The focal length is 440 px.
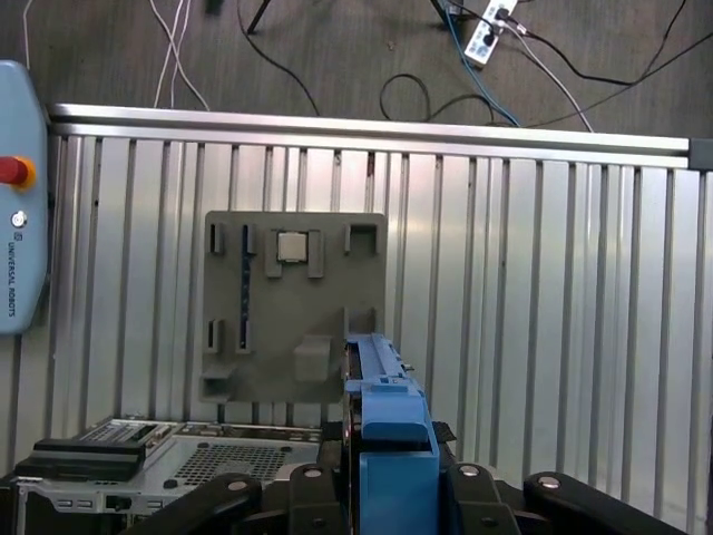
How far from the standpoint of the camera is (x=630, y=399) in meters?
0.518

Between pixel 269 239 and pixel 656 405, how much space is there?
1.623ft

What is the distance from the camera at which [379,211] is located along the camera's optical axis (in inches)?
20.37

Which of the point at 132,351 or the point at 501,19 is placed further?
the point at 501,19

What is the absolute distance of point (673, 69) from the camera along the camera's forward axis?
1.399 m

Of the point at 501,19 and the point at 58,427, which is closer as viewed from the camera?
the point at 58,427

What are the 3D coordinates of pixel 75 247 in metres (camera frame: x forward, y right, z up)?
(0.511, -0.325, 0.029)

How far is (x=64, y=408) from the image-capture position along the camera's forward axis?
50.6cm

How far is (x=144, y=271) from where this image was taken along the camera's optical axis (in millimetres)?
511

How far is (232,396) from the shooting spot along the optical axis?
489 millimetres

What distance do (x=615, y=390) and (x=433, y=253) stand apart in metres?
0.269

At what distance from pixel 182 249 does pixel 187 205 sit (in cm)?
5.1

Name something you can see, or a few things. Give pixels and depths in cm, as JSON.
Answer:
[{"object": "small square chip", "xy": [292, 246], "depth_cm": 49.7}, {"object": "pendant", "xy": [17, 246], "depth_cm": 47.2}, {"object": "grey fixture plate", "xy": [295, 369], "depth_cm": 36.7}, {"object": "slatted aluminium table", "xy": [535, 280], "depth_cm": 52.0}]

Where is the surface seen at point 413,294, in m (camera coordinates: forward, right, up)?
(0.516, 0.070, -0.026)

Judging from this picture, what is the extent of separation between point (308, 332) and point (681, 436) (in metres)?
0.458

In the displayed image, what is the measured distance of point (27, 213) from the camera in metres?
0.473

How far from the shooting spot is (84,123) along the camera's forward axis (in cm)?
52.2

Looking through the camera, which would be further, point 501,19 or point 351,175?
point 501,19
